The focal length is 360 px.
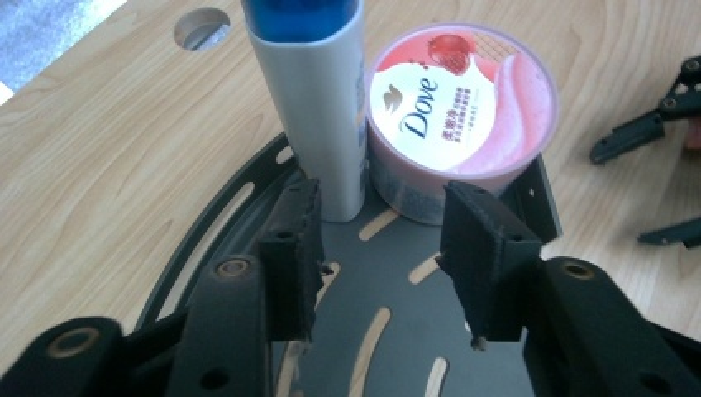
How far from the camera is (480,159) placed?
0.545 feet

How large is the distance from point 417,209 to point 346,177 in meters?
0.054

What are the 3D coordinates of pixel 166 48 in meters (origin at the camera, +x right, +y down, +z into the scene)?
(-0.157, -0.127, 0.302)

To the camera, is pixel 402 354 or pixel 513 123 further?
pixel 402 354

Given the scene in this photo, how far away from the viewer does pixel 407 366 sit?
0.198 metres

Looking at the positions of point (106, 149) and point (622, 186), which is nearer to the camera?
point (622, 186)

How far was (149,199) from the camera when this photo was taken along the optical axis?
247 millimetres

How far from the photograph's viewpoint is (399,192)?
20.3 cm

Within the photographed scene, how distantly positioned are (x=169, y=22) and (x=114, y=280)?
0.741 feet

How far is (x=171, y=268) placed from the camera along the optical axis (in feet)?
0.614

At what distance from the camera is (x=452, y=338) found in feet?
0.662

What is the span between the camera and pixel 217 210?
204mm

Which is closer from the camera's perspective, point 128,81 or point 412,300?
point 412,300

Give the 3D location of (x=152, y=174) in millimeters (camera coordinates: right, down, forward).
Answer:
(-141, -17, 255)

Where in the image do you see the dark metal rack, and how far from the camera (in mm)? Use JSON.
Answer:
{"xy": [240, 199], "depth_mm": 229}

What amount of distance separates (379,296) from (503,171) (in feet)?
0.332

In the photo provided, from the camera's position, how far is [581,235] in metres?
0.221

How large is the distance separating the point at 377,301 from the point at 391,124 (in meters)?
0.104

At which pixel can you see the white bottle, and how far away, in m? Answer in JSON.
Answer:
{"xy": [318, 106], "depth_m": 0.121}
